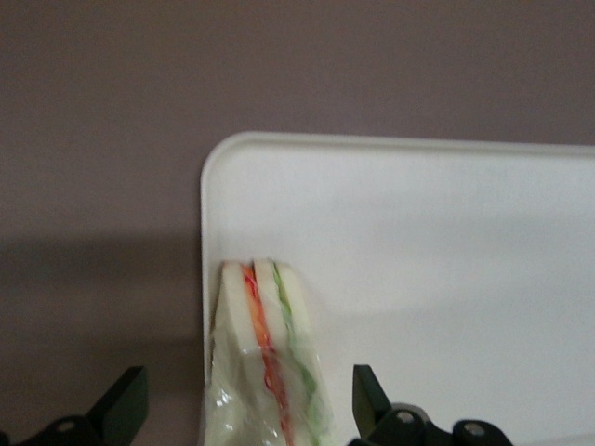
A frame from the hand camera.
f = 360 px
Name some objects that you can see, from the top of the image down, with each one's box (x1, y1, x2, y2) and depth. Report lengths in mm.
- white tray: [201, 134, 595, 444], 284 mm
- wrapped sandwich: [205, 260, 335, 446], 187 mm

